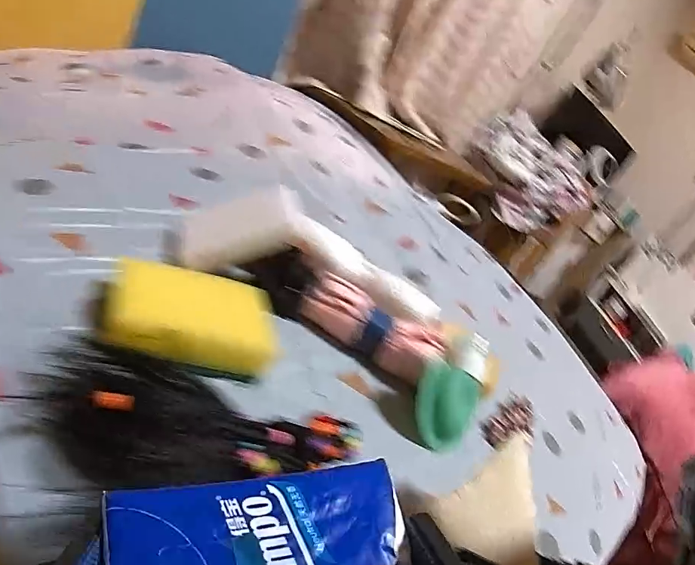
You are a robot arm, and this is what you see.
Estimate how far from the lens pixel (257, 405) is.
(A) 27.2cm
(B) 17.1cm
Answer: A
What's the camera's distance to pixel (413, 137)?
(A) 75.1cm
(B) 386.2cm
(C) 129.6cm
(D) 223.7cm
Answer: C
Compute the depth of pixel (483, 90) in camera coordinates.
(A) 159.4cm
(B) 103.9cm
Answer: A
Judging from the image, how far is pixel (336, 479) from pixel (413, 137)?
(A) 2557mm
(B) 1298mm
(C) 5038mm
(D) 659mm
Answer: B
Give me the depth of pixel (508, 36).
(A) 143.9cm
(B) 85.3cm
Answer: A
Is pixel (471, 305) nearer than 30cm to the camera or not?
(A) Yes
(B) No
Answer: B
